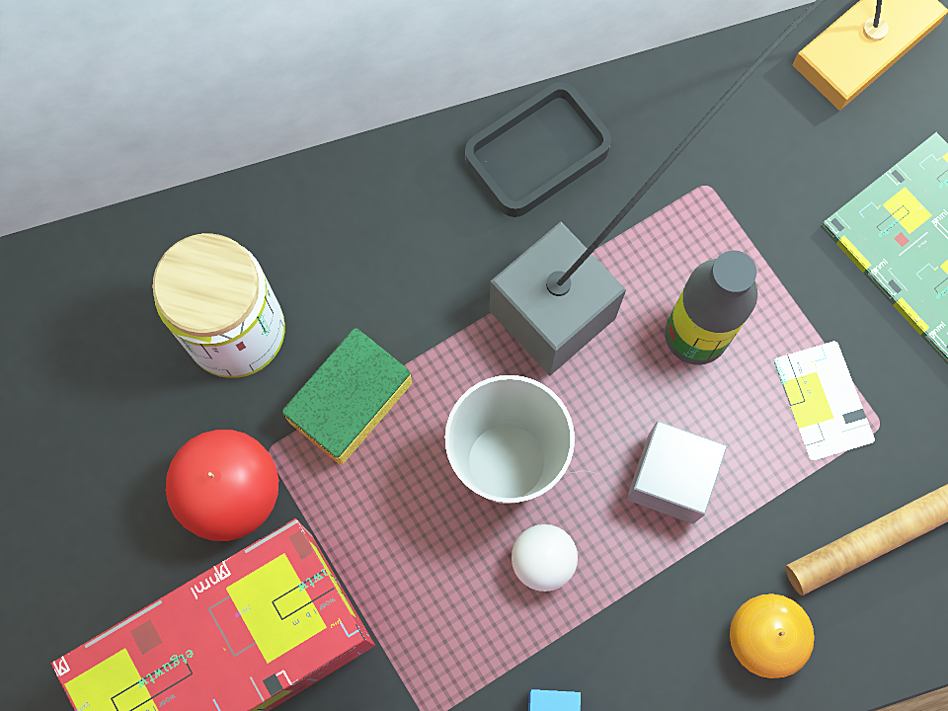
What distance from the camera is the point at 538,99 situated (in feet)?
3.580

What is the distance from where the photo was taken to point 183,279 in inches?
36.86

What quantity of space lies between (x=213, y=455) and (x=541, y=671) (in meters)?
0.292

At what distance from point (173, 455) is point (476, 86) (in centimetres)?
57.2

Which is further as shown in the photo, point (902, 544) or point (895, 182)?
point (895, 182)

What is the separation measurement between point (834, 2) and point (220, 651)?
2.412 feet

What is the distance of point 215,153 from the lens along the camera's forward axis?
1367 mm

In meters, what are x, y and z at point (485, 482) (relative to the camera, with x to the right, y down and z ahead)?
(0.009, 0.098, 1.025)

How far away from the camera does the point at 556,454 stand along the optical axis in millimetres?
981

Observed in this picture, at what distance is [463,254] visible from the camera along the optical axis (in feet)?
3.533

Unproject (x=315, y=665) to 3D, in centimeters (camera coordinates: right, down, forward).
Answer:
(-10.7, 21.0, 89.8)

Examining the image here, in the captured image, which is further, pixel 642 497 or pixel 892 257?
pixel 892 257

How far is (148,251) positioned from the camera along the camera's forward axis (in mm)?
1078

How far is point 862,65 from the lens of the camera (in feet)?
3.580

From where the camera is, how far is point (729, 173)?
3.592ft

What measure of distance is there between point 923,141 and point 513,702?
0.568m

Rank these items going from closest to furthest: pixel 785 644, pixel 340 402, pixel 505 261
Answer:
pixel 785 644
pixel 340 402
pixel 505 261
